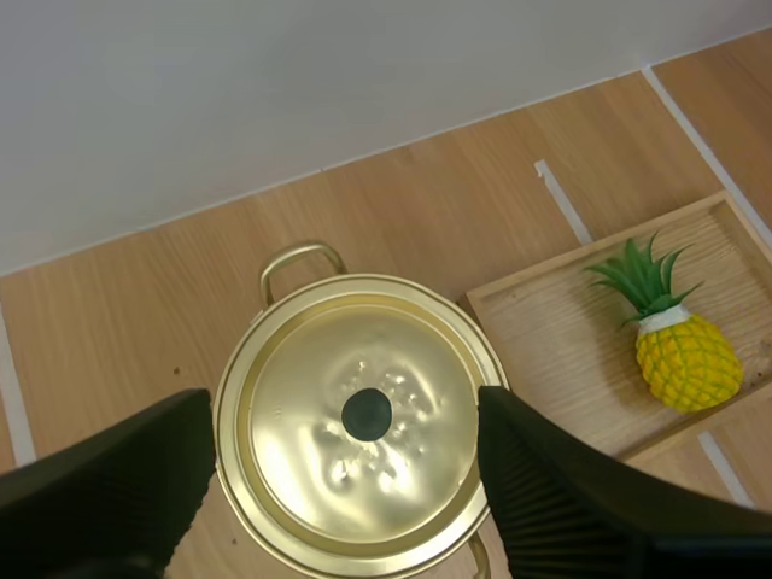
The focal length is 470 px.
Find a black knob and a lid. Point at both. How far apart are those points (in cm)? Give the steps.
Black knob: at (368, 414), depth: about 25.5 cm
Lid: at (303, 445), depth: about 26.2 cm
Gap in the image plane: about 4.2 cm
Depth gap = 26.2 - 25.5 = 0.7 cm
Distance = sqrt(gap in the image plane^2 + depth gap^2) = sqrt(4.2^2 + 0.7^2) = 4.3 cm
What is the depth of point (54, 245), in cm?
34.0
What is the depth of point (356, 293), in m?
0.293
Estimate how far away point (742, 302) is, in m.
0.390
